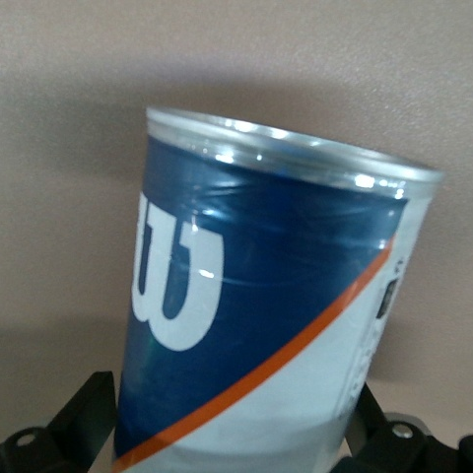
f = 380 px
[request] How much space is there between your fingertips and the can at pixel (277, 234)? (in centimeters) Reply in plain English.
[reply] That's about 9.6 cm.
